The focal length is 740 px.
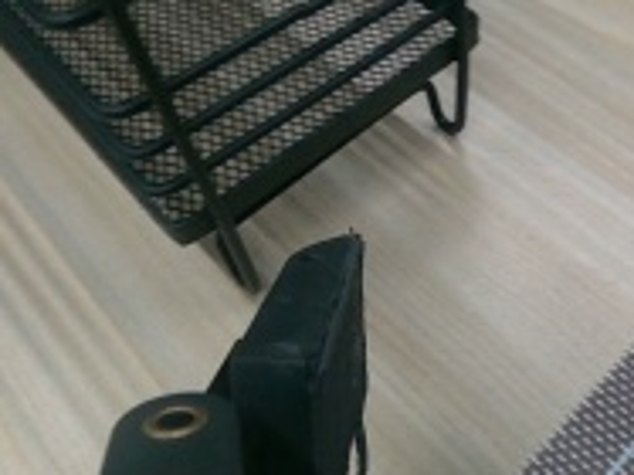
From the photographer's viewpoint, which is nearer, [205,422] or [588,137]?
[205,422]

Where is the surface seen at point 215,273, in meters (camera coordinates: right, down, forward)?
(-0.022, 0.008, 0.172)

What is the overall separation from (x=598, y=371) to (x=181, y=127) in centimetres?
9.0

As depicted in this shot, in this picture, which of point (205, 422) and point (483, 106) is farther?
point (483, 106)

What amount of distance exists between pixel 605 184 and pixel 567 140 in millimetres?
16

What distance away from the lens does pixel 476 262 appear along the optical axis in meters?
0.160

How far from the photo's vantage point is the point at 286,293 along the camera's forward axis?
8.4 centimetres

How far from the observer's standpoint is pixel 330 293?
84 millimetres

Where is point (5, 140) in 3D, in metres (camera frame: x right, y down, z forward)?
(-0.079, -0.025, 0.208)

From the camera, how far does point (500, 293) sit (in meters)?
0.154

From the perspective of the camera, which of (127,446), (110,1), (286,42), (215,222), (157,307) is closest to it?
(127,446)

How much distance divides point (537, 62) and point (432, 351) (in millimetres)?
88

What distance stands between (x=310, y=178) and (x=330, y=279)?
0.097 m

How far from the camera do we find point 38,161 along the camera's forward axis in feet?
0.662

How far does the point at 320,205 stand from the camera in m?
0.176

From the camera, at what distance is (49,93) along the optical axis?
14.5 cm

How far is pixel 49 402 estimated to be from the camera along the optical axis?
6.34 inches

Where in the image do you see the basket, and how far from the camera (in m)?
[222,5], 0.225 m
